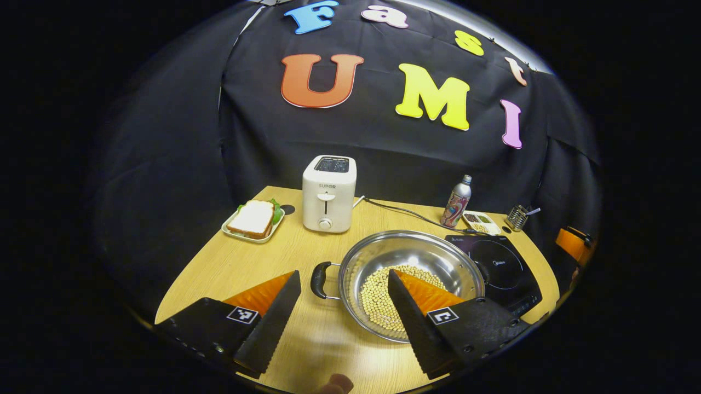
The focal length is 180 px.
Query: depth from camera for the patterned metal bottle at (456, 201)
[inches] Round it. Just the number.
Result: 18
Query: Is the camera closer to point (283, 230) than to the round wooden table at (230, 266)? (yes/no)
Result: no
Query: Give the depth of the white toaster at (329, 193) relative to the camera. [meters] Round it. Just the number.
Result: 0.36
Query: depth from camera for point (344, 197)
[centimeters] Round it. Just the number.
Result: 37
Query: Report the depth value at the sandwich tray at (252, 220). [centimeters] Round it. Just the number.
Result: 36
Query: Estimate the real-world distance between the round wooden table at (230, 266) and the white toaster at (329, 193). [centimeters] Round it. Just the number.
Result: 28
